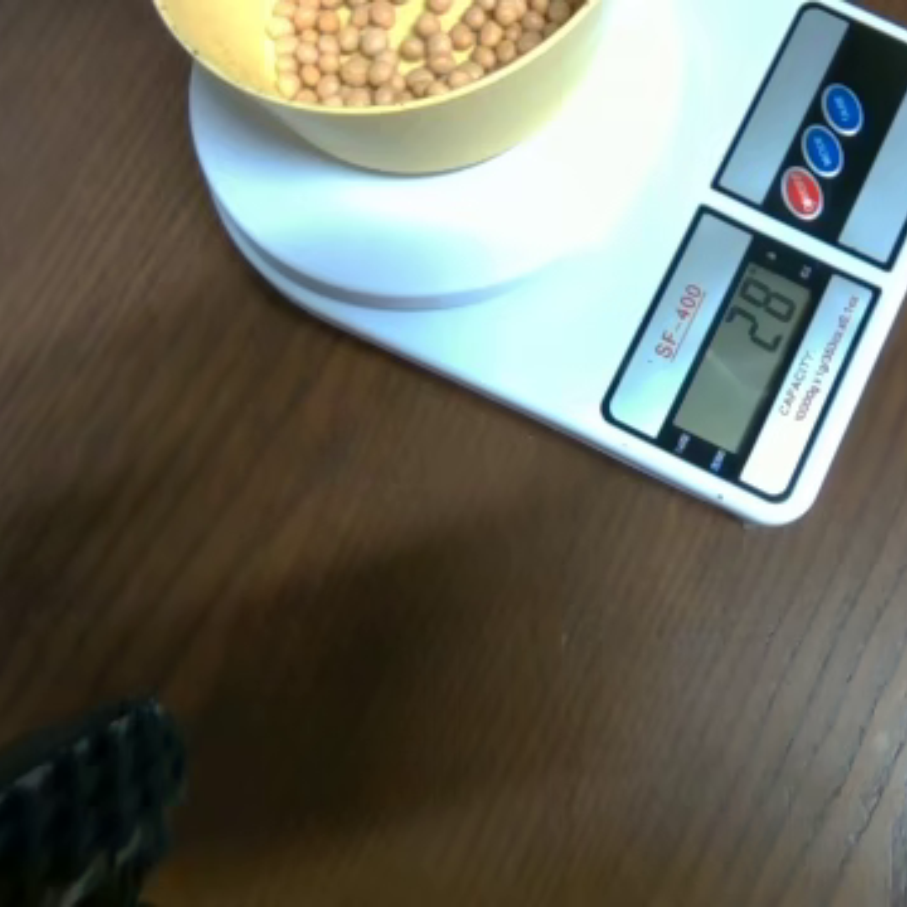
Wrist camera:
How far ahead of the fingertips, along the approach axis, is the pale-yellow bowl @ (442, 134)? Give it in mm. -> 136mm or so.
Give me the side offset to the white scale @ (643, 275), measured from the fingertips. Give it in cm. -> 2.1cm right or so.
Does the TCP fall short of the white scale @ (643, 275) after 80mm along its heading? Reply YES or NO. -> YES
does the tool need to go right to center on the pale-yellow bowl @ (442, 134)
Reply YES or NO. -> NO
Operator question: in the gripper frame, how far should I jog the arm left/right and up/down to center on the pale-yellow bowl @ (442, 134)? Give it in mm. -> It's 29mm left and 55mm up.
